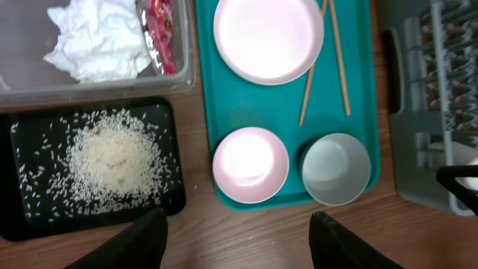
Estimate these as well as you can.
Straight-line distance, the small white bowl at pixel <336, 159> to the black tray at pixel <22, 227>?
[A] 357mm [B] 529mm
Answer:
B
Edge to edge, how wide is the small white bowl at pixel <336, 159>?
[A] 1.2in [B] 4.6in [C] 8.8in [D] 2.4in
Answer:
B
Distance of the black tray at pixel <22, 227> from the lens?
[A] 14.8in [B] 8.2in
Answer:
A
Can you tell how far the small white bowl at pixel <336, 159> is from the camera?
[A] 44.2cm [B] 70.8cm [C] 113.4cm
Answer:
A
